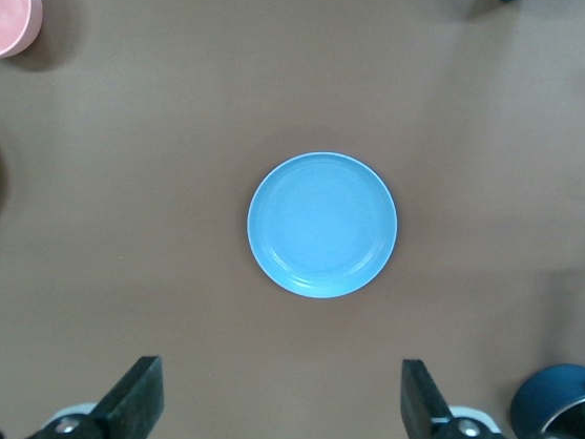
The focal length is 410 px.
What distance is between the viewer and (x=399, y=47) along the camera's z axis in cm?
50.9

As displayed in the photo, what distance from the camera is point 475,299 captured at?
1.858 ft

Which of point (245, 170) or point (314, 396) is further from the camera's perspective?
point (314, 396)

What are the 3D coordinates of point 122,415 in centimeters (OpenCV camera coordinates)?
(-5.0, 5.7, 12.0)

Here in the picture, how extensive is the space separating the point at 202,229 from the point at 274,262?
11.0 centimetres

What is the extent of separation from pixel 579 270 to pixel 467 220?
0.178 m

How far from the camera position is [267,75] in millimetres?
526

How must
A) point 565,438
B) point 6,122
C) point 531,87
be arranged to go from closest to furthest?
point 565,438, point 531,87, point 6,122

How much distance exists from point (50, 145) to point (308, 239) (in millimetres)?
371

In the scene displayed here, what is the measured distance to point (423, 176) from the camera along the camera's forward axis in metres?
0.538

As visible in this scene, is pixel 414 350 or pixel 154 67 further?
pixel 414 350

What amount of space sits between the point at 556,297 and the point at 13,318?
793 mm

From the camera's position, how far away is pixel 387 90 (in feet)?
1.704

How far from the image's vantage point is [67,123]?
55.5 centimetres

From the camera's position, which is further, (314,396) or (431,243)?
(314,396)

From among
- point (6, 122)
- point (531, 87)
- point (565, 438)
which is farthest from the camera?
point (6, 122)

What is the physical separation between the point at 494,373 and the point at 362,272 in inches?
10.20

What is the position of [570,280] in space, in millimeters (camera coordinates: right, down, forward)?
(395, 87, 552)

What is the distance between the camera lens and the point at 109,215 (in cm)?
57.6

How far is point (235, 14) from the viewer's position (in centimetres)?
51.4

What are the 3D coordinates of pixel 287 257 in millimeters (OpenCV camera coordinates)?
(-7, 53, 563)

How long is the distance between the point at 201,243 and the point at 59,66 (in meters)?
0.294

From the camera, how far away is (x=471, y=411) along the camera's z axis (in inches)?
23.59
